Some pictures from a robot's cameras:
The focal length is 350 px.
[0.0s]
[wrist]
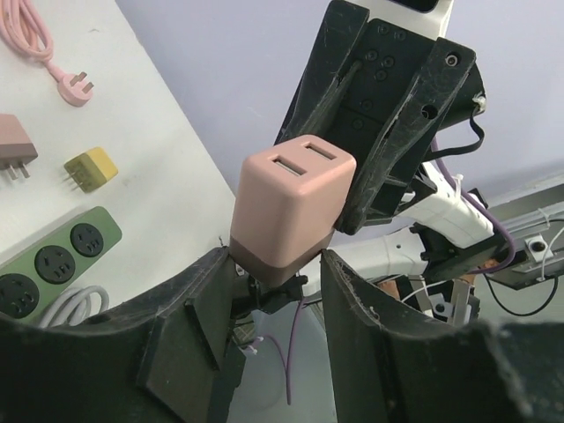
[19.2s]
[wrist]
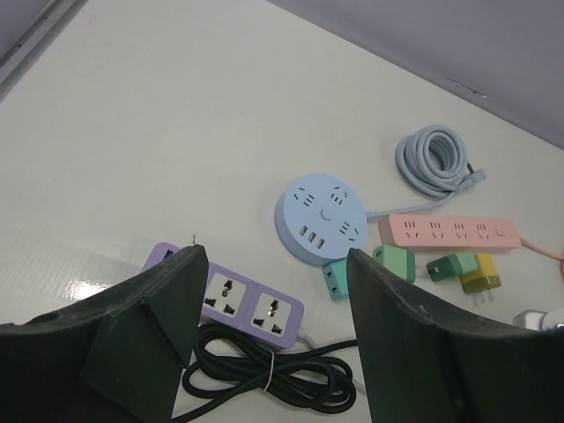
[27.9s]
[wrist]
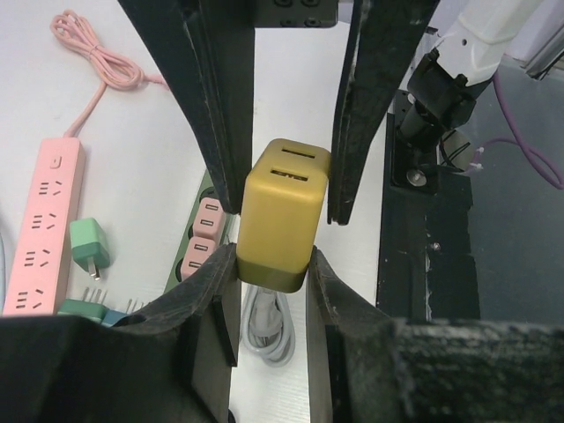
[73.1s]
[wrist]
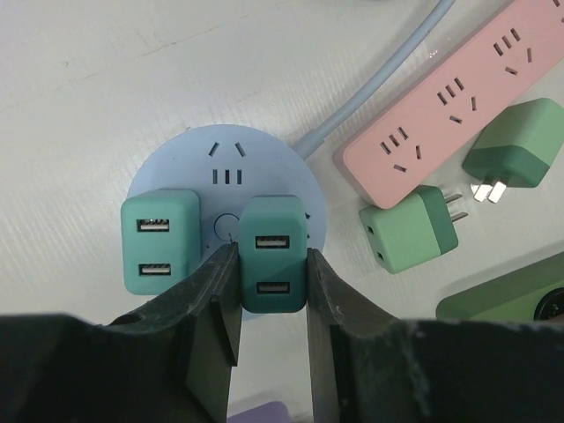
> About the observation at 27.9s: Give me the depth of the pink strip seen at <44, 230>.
That's 36.2 centimeters.
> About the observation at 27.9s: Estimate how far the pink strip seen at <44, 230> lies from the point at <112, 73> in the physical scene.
About 25.0 centimeters, straight-line.
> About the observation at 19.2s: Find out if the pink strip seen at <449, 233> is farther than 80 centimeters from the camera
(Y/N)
N.
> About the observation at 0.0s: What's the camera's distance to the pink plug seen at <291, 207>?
About 10.4 centimeters from the camera.
